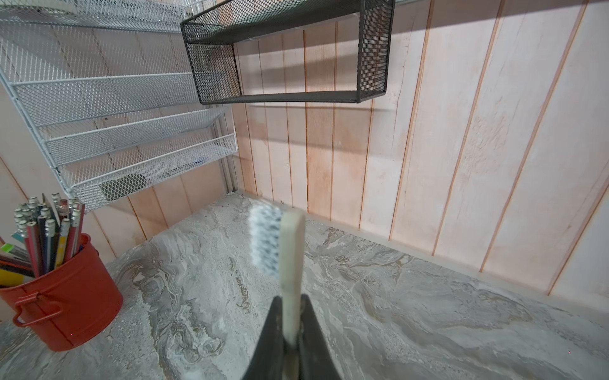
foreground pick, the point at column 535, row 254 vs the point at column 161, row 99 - The point at column 535, row 254.
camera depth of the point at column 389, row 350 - 260 mm.
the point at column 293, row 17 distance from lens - 319 mm.
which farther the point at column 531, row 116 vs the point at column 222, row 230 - The point at column 222, row 230.
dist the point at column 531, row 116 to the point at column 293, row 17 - 344 mm.
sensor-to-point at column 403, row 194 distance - 402 mm.
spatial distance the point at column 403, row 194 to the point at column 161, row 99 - 516 mm.
